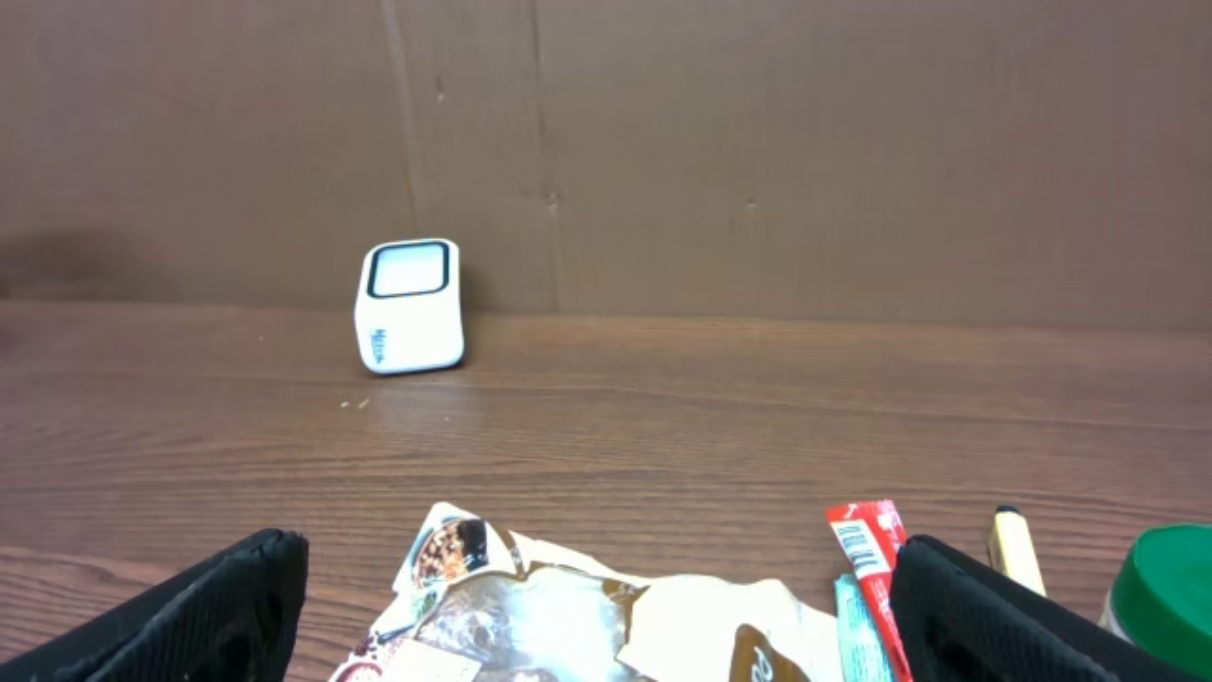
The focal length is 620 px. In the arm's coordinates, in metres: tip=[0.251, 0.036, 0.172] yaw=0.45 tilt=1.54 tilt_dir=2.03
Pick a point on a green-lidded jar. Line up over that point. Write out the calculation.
Green-lidded jar: pixel (1159, 597)
Going straight down, the gripper lands: below the image
Error right in the image ≈ 0.177 m
Error up in the image ≈ 0.074 m
Image right, in the arm's axes = (cos(yaw), sin(yaw)) = (cos(0.45), sin(0.45)) = (0.900, 0.435)
Image up, in the arm's axes = (-sin(yaw), cos(yaw)) = (-0.435, 0.900)
Move = error right · image right + error up · image up = 0.177 · (0.900, 0.435) + 0.074 · (-0.435, 0.900) = (0.127, 0.144) m
New position = tip + move = (0.251, 0.036) + (0.127, 0.144) = (0.378, 0.180) m
Length of the move = √(0.127² + 0.144²) = 0.192 m
Lined up before moving (within 0.02 m)? 0.192 ≥ 0.02, so no
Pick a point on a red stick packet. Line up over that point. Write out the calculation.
Red stick packet: pixel (864, 521)
Going straight down, the gripper lands: below the image
Error right in the image ≈ 0.120 m
Error up in the image ≈ 0.159 m
Image right, in the arm's axes = (cos(yaw), sin(yaw)) = (cos(0.45), sin(0.45)) = (0.900, 0.435)
Image up, in the arm's axes = (-sin(yaw), cos(yaw)) = (-0.435, 0.900)
Move = error right · image right + error up · image up = 0.120 · (0.900, 0.435) + 0.159 · (-0.435, 0.900) = (0.039, 0.195) m
New position = tip + move = (0.251, 0.036) + (0.039, 0.195) = (0.290, 0.231) m
Length of the move = √(0.039² + 0.195²) = 0.199 m
Lined up before moving (within 0.02 m)? 0.199 ≥ 0.02, so no
